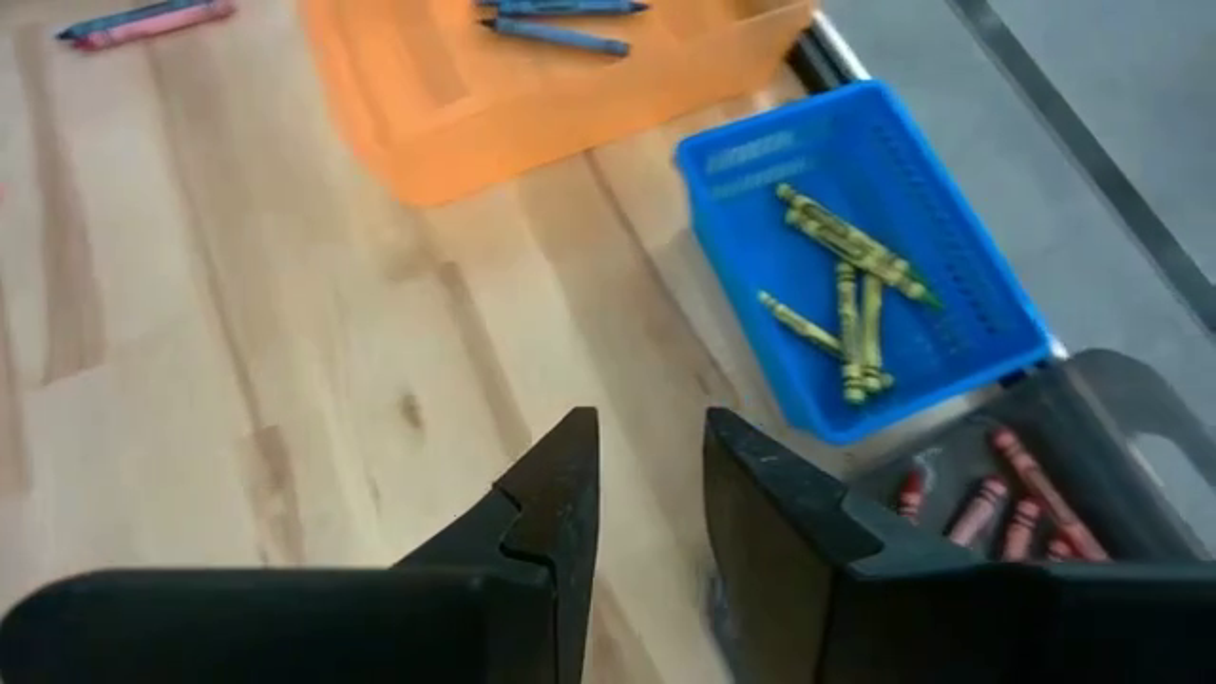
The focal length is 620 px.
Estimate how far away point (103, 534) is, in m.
0.279
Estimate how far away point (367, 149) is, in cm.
30.0
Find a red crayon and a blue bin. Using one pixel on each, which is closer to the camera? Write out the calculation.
Red crayon: at (1007, 443), depth ≈ 29.2 cm
Blue bin: at (838, 143), depth ≈ 32.7 cm
Compare the depths: 29.2 < 32.7
Answer: red crayon
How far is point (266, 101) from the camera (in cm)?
35.7
